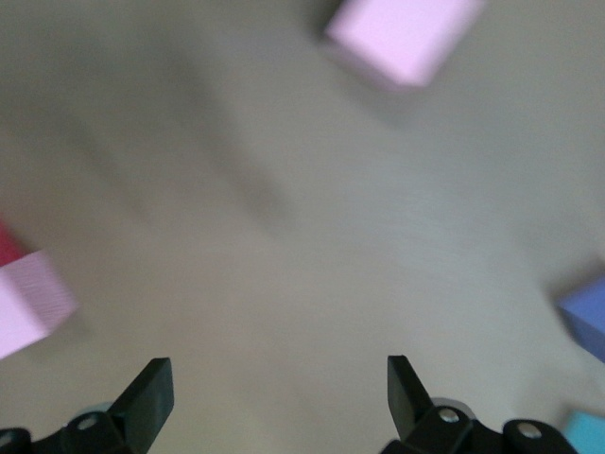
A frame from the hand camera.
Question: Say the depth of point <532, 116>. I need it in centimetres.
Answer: ~30.2 cm

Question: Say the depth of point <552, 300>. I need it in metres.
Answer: ~0.347 m

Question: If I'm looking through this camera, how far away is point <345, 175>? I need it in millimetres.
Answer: ~310 mm

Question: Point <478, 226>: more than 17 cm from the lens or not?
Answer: yes

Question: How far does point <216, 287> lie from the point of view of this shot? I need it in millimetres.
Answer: ~333 mm

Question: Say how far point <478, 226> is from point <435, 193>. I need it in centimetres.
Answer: ~5.2 cm

